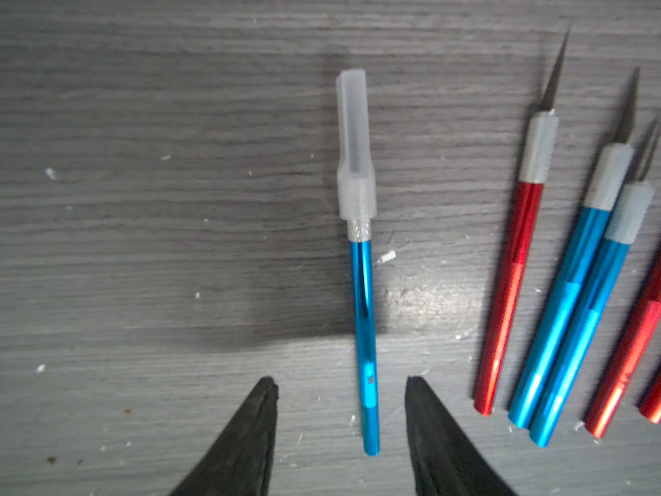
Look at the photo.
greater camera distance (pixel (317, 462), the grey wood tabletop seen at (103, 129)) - pixel (317, 462)
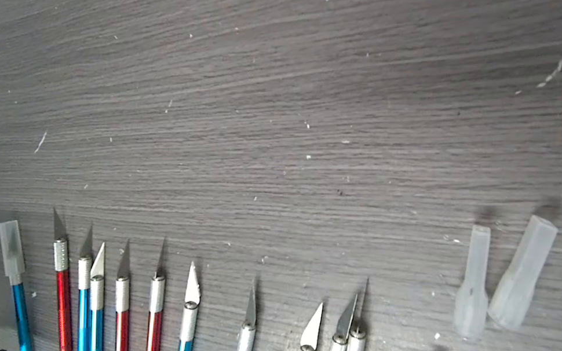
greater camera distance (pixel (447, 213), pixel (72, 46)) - pixel (72, 46)
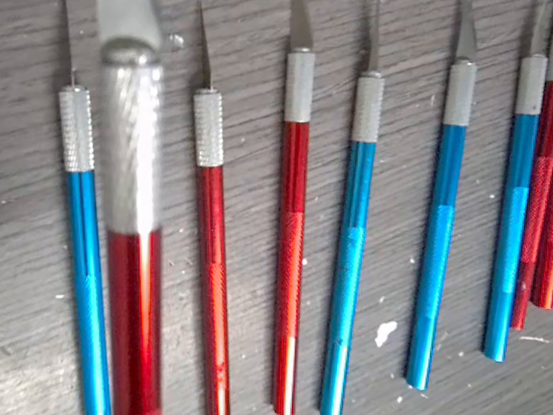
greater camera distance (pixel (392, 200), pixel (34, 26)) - pixel (392, 200)
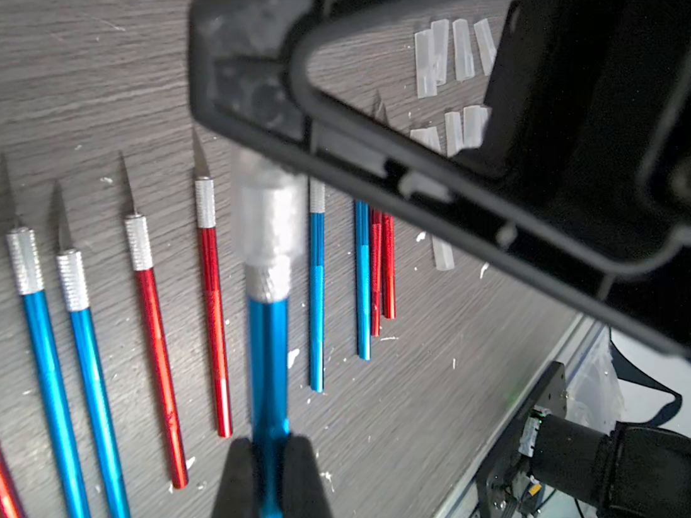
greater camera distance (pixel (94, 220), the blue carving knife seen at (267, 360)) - pixel (94, 220)
